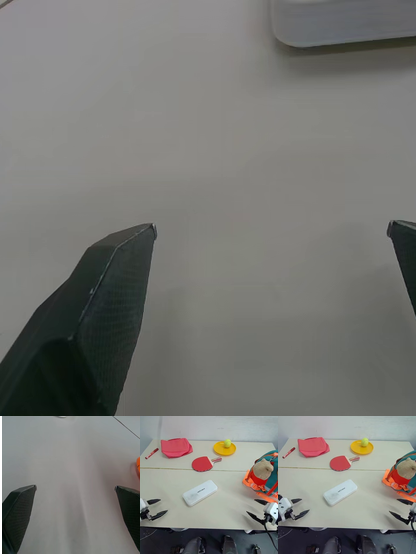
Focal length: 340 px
From this vantage point, how far off is the white box at (368, 21)?
1: 8.5 centimetres
2: 22.0 centimetres
3: 13.7 centimetres
Answer: 3
Has the spot at pixel (391, 34) got more than 20 centimetres of space between it and the camera?
1: No
2: Yes
Answer: 1
Distance of the spot at pixel (396, 255) from camera < 20 centimetres?
1: Yes
2: No
Answer: 1
distance from camera to the spot at pixel (278, 21)?
1: 8.4 centimetres
2: 14.6 centimetres
Answer: 2
